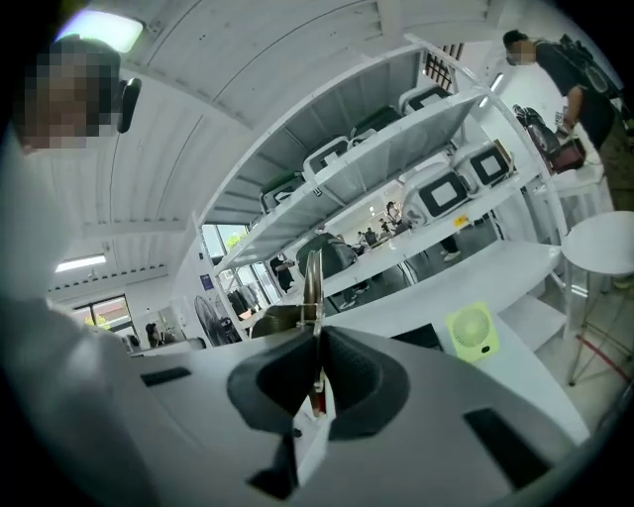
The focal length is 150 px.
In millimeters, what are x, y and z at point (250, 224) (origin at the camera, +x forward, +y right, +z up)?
(1489, -775, 298)

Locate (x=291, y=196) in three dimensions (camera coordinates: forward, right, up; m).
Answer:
(0.634, -0.137, 0.248)

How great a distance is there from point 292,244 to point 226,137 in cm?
152.3

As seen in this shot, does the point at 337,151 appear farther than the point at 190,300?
No

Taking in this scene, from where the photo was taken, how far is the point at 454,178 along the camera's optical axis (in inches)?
20.85

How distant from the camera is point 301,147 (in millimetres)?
879

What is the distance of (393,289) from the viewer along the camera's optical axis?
2.266 meters

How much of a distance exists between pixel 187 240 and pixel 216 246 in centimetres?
236.7

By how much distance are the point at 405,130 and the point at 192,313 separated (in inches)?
176.53

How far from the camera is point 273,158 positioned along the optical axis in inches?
33.94

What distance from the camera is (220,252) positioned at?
4.344 m

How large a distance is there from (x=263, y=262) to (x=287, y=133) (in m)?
1.183

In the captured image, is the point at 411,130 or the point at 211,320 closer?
the point at 411,130

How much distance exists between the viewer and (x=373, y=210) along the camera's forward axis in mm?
5454

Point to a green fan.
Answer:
(468, 330)

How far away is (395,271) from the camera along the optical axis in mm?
2866

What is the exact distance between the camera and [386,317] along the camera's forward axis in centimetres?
84.7

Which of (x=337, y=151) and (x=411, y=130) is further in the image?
(x=337, y=151)
